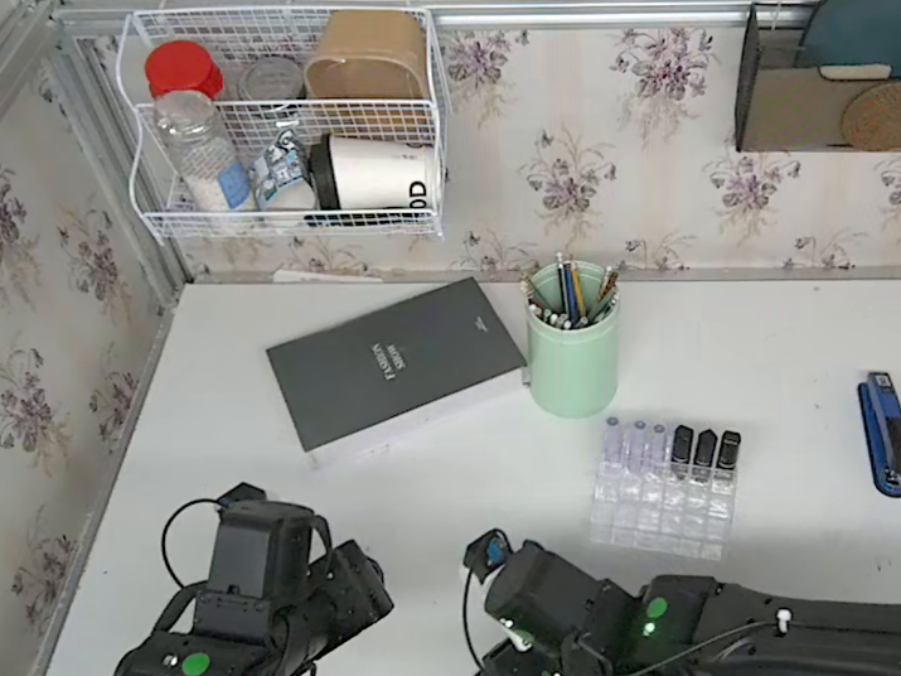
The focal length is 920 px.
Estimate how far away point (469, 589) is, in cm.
66.8
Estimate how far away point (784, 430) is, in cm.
107.2
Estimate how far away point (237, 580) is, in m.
0.589
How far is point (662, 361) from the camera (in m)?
1.124
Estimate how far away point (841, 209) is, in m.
1.218
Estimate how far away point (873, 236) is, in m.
1.241
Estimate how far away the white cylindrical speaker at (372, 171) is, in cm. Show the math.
Real span ≈ 12.6 cm
Edge pixels: (308, 171), (435, 171)
Span in pixels = 435 - 308 = 127 px
Depth = focal length · real span / span in pixels = 920 · 12.6 / 127 = 91.3 cm
